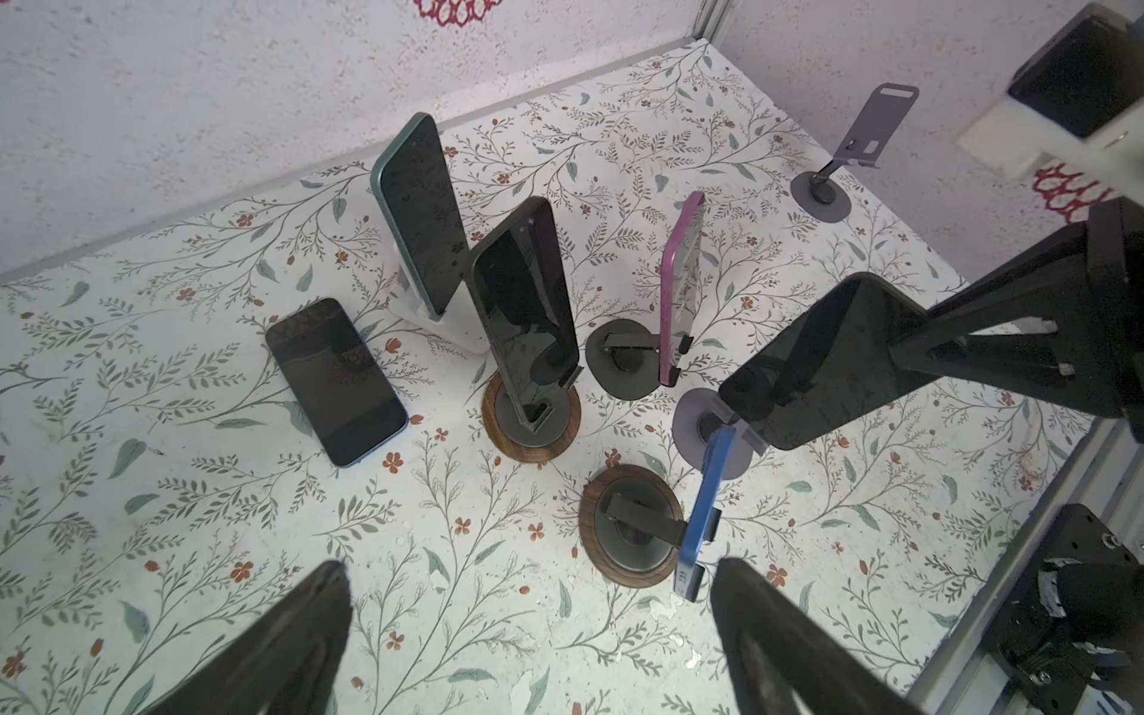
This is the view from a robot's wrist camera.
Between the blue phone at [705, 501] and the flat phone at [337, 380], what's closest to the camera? blue phone
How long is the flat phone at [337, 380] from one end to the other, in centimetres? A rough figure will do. 15
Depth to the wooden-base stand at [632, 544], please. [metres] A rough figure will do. 0.34
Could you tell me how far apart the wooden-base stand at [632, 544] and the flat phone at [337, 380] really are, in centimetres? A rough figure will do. 29
